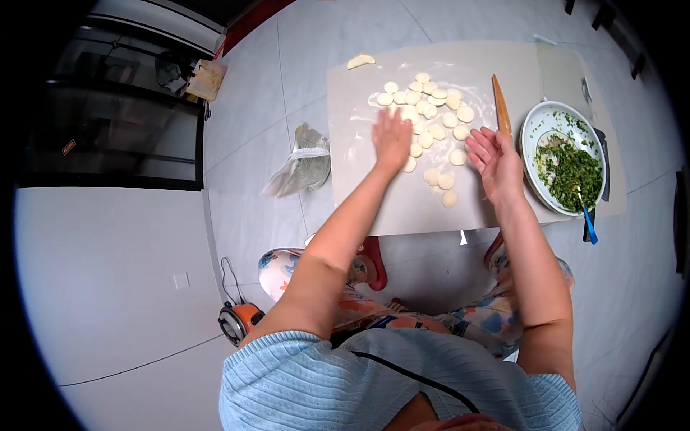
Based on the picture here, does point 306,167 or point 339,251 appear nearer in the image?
point 339,251

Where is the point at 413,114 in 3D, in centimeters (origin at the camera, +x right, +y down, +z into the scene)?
(13.1, -23.4, 43.2)

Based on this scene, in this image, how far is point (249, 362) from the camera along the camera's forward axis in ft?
0.56

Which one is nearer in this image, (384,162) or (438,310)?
(384,162)

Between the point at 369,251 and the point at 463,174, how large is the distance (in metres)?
0.46

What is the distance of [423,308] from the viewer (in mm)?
794

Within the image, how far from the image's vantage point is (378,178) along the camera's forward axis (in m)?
0.41

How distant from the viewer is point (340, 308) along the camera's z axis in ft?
1.55

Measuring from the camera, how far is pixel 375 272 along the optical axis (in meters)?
0.76

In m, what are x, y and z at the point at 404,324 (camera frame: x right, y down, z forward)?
(0.104, 0.212, 0.419)

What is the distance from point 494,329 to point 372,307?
0.29 m

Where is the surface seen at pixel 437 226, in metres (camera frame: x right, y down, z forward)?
(0.173, 0.009, 0.436)

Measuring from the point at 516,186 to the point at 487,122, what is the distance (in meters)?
0.22

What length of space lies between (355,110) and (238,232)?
1.00 metres

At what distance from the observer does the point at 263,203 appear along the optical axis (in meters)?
1.06

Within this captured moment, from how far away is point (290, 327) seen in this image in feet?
0.72

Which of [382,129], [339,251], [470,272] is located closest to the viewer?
[339,251]

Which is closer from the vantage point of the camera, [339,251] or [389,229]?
[339,251]

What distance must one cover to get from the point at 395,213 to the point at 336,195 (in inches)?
6.13

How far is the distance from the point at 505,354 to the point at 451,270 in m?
0.44

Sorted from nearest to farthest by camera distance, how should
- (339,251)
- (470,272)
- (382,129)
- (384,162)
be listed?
(339,251), (384,162), (382,129), (470,272)

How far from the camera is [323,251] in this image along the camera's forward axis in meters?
0.35

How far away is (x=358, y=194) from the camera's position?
0.39 m
